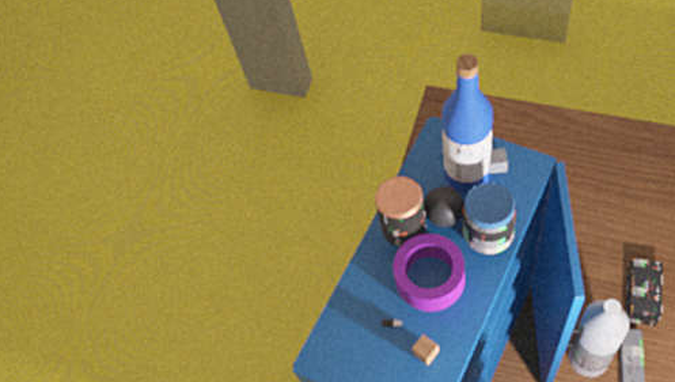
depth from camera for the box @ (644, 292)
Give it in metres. 1.6
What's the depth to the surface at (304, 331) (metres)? 2.4
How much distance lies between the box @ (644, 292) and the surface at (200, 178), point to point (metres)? 1.7
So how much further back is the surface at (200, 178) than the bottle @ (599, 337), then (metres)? 1.4
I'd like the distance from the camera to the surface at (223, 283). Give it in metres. 2.6
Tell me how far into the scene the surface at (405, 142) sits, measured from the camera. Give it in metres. 2.7
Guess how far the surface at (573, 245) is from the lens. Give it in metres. 1.2
